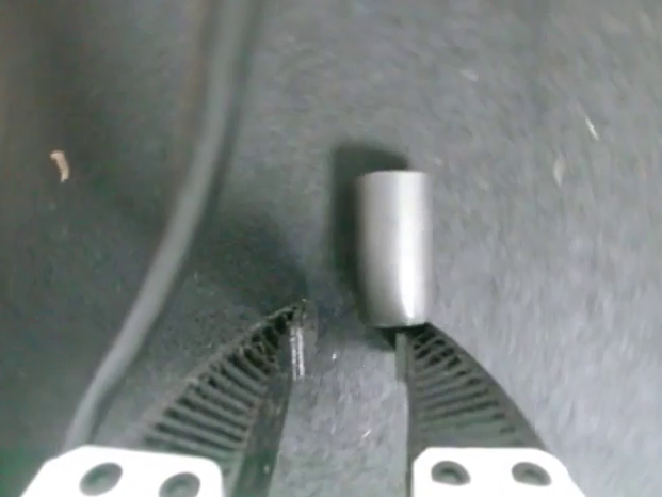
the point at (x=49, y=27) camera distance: 13.6 cm
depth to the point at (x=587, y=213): 13.0 cm
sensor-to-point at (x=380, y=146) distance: 13.3 cm
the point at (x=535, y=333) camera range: 13.5 cm
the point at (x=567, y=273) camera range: 13.2 cm
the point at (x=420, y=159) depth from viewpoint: 13.2 cm
